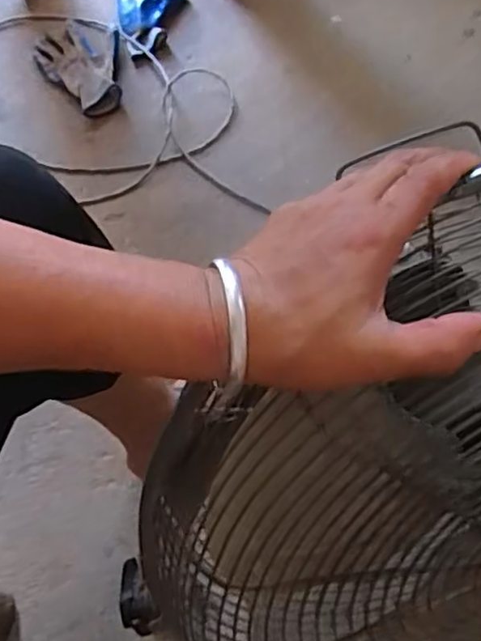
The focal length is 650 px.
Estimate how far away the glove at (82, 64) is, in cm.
106.9
